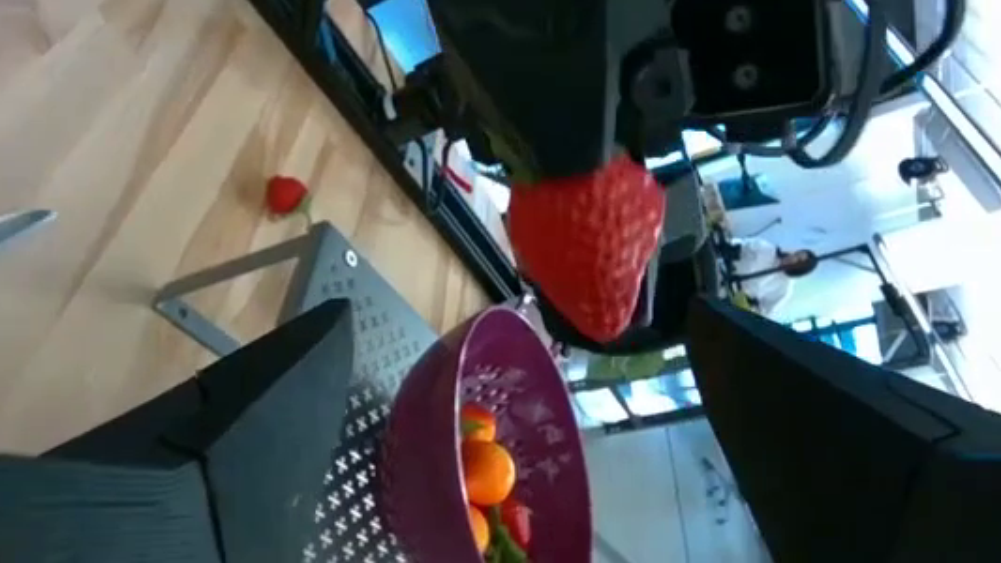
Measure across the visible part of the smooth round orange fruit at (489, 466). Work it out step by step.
Actual size ≈ 2.9 cm
Edges: (489, 443), (489, 505)
Size in the image = 505 − 443 = 62 px
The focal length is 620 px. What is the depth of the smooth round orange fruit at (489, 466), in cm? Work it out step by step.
Distance = focal length × actual size ÷ size in the image = 620 × 2.9 ÷ 62 = 29.0 cm
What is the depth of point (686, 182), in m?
0.191
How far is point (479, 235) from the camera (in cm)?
82.0
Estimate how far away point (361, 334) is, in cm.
32.2
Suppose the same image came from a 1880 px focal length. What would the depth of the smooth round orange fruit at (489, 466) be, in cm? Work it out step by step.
Distance = focal length × actual size ÷ size in the image = 1880 × 2.9 ÷ 62 = 87.9 cm
